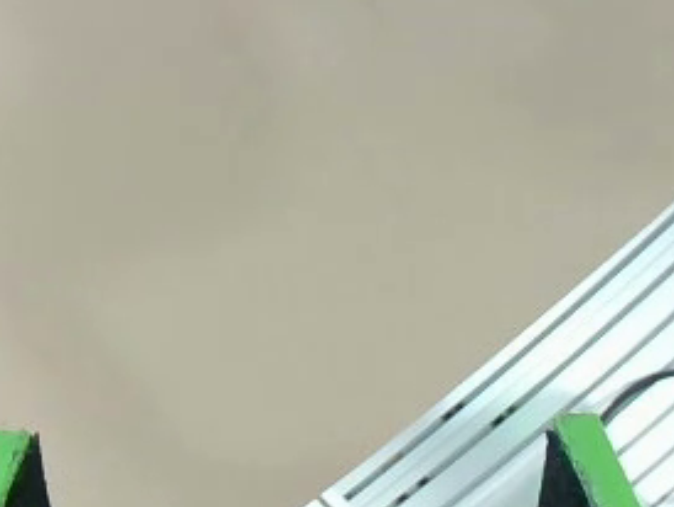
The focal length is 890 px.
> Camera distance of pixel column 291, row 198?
about 52.4 cm
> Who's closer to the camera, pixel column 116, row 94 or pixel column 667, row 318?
pixel column 116, row 94
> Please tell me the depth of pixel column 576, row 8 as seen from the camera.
about 49.9 cm
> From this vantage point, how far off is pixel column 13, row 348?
about 54.8 cm
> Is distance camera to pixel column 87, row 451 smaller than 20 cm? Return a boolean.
false
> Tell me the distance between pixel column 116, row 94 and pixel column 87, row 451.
about 23.0 cm
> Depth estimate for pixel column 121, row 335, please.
about 54.3 cm
